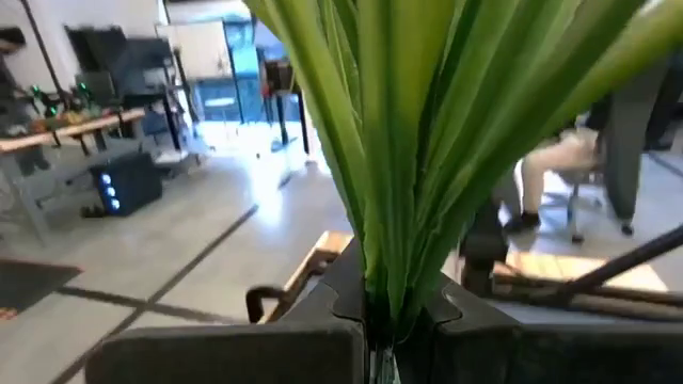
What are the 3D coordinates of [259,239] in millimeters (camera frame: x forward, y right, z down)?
(2709, -666, 345)

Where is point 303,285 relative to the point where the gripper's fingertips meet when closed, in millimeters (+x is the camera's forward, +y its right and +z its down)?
(667, -103, 183)

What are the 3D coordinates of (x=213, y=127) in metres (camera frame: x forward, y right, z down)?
(5.151, -1.957, -1.016)

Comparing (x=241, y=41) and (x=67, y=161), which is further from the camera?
(x=241, y=41)

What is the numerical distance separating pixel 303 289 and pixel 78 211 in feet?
11.84

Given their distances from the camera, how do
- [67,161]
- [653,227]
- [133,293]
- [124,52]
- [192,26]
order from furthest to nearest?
[192,26] → [124,52] → [67,161] → [653,227] → [133,293]

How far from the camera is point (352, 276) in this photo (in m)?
0.08

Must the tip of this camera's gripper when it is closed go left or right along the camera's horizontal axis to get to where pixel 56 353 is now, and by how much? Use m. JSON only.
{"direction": "left", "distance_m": 1.500}

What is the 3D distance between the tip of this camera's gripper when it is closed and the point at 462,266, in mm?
683

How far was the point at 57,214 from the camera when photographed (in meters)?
3.31

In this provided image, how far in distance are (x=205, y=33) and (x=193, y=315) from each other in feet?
13.71

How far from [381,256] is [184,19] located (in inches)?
223.13

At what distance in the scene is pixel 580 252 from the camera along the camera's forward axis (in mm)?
2205

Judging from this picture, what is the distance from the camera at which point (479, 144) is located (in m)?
0.06

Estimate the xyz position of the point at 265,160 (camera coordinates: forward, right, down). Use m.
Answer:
(4.531, -1.044, -0.457)

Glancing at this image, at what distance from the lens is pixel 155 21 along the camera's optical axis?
4.48 metres

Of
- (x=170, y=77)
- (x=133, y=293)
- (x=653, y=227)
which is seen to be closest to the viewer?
(x=133, y=293)

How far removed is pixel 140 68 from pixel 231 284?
2.66 metres

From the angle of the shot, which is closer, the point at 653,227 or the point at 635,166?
the point at 635,166

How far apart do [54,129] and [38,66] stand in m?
1.09

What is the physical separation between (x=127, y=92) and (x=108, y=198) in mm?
1138

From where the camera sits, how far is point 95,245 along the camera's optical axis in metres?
2.75

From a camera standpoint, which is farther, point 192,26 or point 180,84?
point 192,26

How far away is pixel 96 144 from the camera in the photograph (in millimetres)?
3155

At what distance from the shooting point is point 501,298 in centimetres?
69.0

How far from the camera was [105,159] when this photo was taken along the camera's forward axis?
3.11 meters

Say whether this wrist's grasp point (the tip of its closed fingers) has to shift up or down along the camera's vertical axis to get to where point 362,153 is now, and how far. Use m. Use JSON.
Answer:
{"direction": "up", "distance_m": 0.027}
